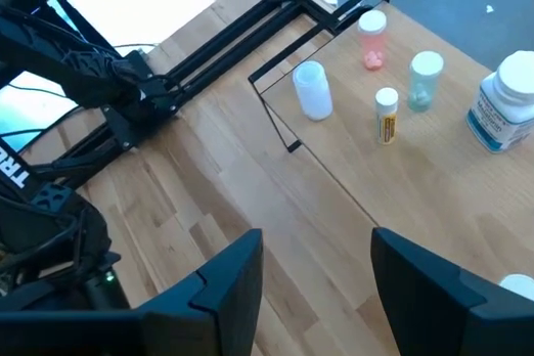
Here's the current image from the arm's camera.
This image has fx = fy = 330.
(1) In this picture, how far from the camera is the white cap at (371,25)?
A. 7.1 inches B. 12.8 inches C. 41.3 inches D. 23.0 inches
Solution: B
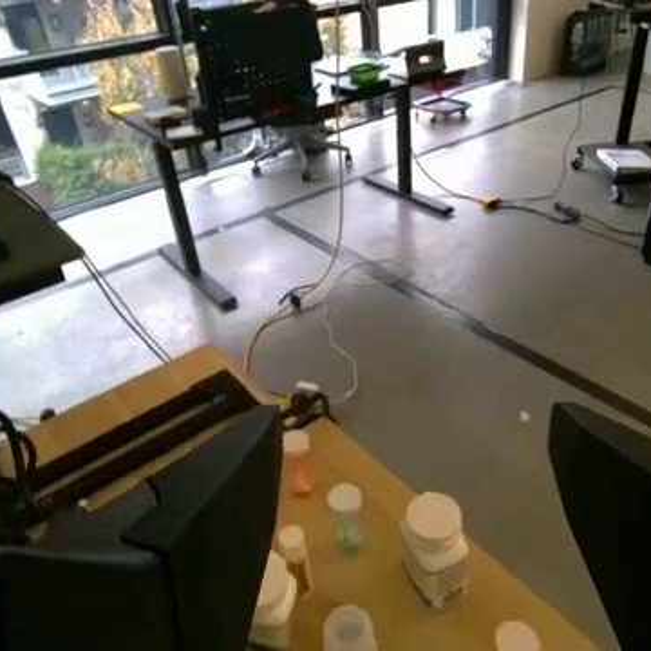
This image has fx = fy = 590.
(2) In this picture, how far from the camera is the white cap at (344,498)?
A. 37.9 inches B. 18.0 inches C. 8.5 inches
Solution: B
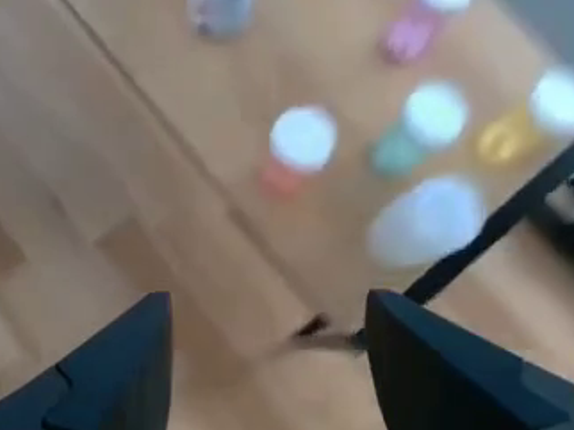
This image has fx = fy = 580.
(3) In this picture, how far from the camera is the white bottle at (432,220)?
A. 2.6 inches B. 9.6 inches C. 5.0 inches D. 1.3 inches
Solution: B
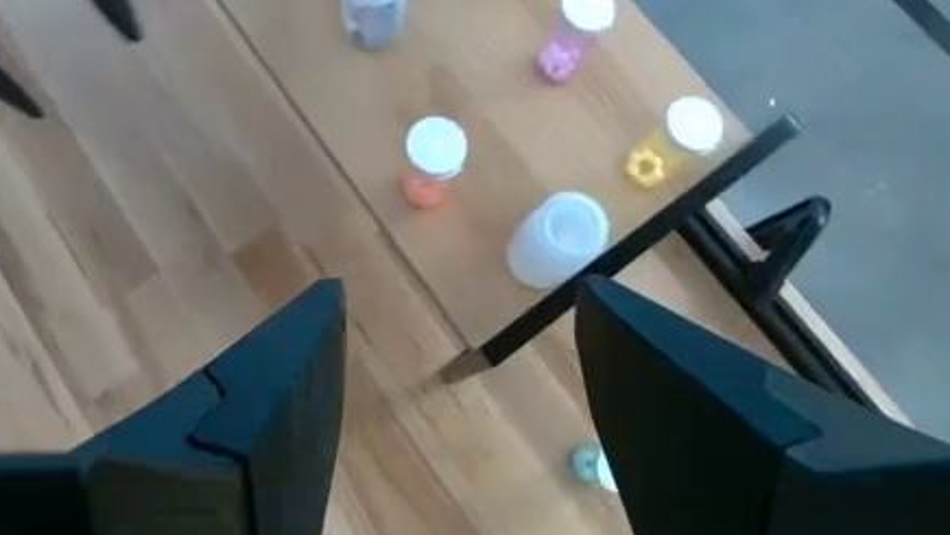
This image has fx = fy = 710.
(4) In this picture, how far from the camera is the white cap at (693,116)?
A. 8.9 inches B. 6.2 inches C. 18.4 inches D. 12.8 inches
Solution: D
